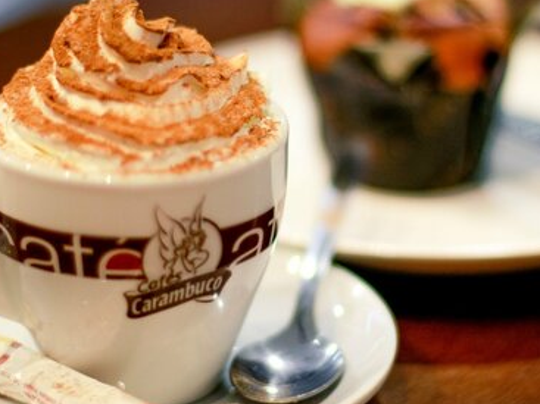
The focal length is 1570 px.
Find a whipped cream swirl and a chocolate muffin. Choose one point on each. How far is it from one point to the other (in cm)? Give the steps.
Whipped cream swirl: at (131, 96), depth: about 43.4 cm
Chocolate muffin: at (408, 71), depth: about 59.7 cm
Gap in the image plane: about 8.9 cm
Depth gap = 59.7 - 43.4 = 16.3 cm
Distance = sqrt(gap in the image plane^2 + depth gap^2) = sqrt(8.9^2 + 16.3^2) = 18.6 cm
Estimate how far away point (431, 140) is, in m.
0.609
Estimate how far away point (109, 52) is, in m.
0.440
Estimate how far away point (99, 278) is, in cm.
42.4
